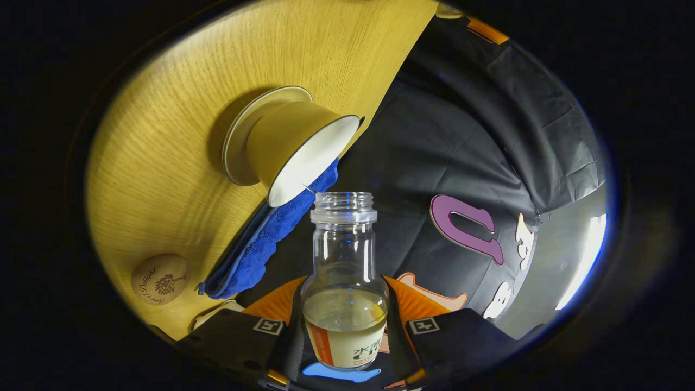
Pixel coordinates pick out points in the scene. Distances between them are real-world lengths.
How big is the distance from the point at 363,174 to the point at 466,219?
396 mm

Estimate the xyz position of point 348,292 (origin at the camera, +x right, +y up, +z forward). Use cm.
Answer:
(0.0, -6.2, 8.9)

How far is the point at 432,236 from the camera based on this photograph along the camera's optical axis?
0.501m

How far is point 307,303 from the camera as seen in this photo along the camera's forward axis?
0.295 ft

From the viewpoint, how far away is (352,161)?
1.812 feet

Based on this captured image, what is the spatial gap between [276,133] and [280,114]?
0.064 feet

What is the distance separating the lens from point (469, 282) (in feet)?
1.545

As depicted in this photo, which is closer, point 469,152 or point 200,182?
point 200,182

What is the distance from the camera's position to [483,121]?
473 millimetres

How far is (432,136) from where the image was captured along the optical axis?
510 millimetres

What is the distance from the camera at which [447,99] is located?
0.501 metres

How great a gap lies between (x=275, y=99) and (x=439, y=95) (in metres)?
0.707

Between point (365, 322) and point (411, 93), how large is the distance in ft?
2.453

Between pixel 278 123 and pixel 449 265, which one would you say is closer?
pixel 278 123

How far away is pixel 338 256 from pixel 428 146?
0.553 meters

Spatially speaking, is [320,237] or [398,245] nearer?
[320,237]

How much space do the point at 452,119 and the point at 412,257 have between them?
57.5 centimetres

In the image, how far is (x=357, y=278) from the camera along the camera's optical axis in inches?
3.74

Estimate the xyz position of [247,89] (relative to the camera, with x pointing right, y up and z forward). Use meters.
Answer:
(-0.070, 0.087, 0.082)

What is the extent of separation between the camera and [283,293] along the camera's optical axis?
0.098 meters

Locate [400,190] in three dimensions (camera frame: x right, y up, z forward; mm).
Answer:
(165, 33, 522)
